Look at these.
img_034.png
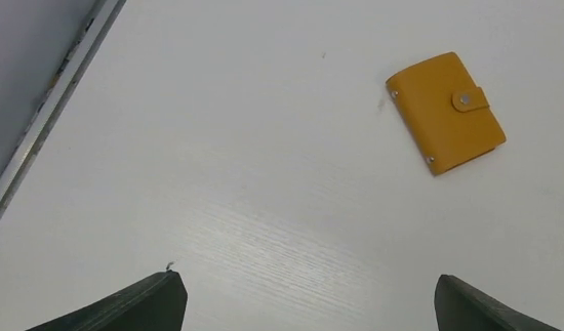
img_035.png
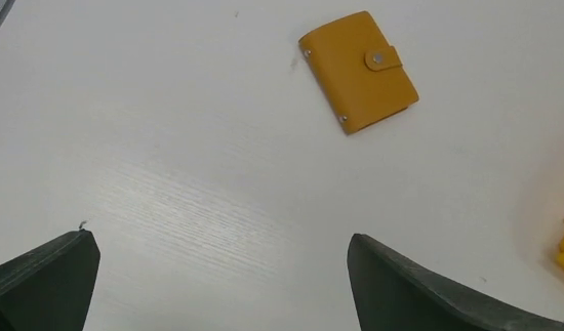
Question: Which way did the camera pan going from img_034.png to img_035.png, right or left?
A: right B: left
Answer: A

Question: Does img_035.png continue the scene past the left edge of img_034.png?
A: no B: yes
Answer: A

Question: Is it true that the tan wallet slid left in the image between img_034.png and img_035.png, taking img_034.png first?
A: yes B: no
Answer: A

